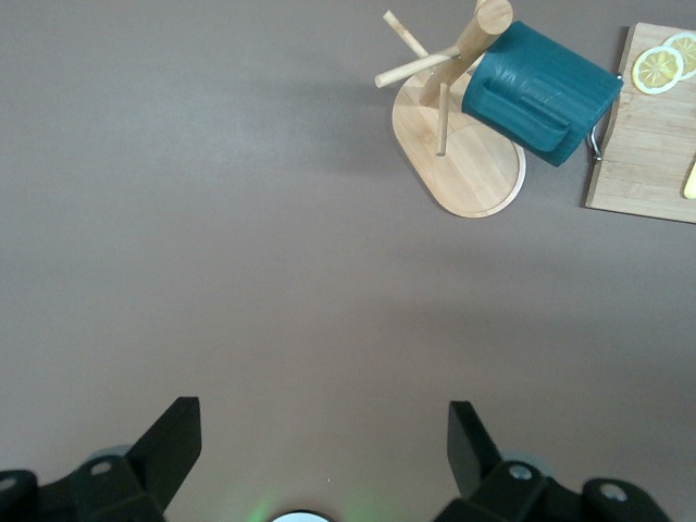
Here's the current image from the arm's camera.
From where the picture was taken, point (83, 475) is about 4.1 inches away.
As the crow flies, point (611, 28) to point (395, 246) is 15.9 inches.
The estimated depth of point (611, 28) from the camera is 21.7 inches.
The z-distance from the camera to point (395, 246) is 24.0 inches.
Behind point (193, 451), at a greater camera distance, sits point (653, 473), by 20.9 inches.
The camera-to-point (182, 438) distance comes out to 5.4 inches.
